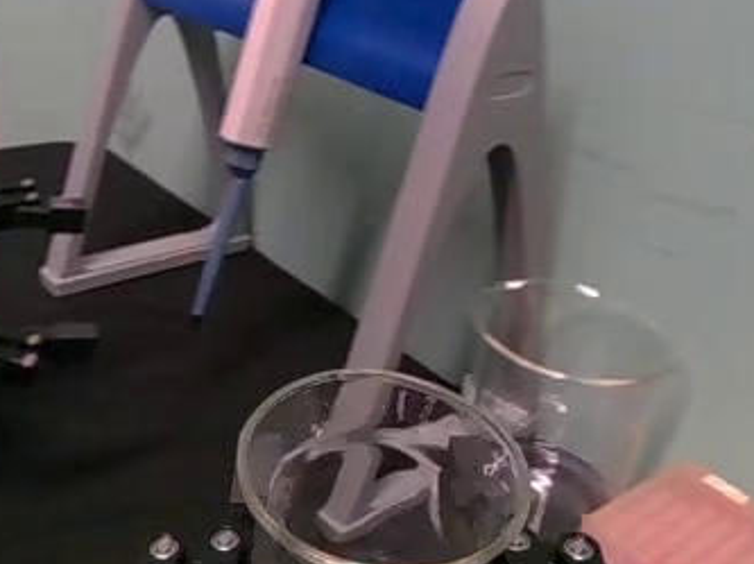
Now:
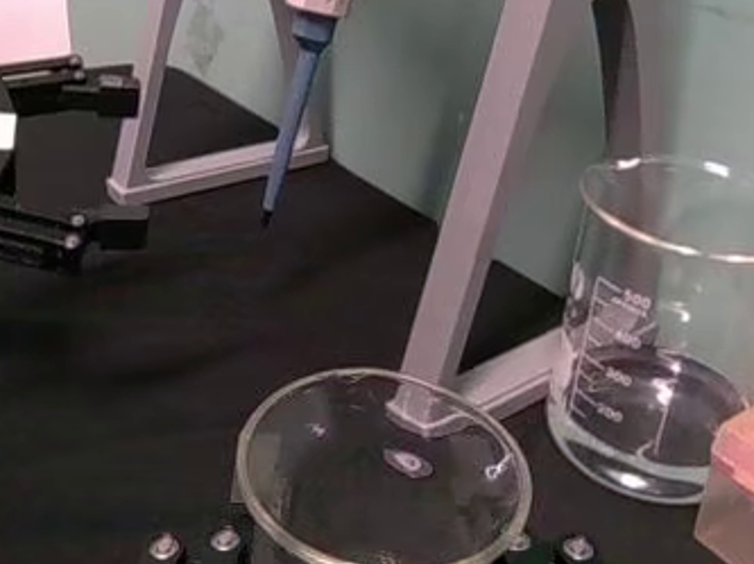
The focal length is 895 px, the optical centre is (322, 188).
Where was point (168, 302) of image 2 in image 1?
[102, 394]
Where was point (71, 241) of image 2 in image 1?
[28, 359]
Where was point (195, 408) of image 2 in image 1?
[130, 500]
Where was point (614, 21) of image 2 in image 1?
[504, 165]
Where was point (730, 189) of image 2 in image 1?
[598, 306]
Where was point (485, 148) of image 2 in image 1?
[392, 278]
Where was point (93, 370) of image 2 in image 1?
[34, 463]
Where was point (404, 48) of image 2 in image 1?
[322, 154]
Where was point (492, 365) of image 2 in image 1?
hidden
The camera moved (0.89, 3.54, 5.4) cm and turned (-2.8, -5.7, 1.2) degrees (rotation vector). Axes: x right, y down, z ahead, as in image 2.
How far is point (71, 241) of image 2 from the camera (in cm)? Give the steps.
In image 1: (28, 359)
Lens distortion: small
Corrected for the turn = (28, 359) rotated by (2.8, 5.7, -1.2) degrees = (129, 315)
Parallax in y = 315 − 241 = 74 px
Pixels from centre = 315 − 188 = 127 px
Depth = (focal length × move down − pixels from centre × move ahead) / parallax = (895 × 3.54 − 127 × 5.4) / 74 = (3168.3 − 685.8) / 74 = 2482.5 / 74 = 33.5 cm
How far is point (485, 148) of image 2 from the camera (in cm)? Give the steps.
In image 1: (392, 278)
Lens distortion: small
Corrected for the turn = (392, 278) rotated by (2.8, 5.7, -1.2) degrees = (484, 232)
Parallax in y = 232 − 148 = 84 px
Pixels from centre = 232 − 188 = 44 px
Depth = (focal length × move down − pixels from centre × move ahead) / parallax = (895 × 3.54 − 44 × 5.4) / 84 = (3168.3 − 237.6) / 84 = 2930.7 / 84 = 34.9 cm
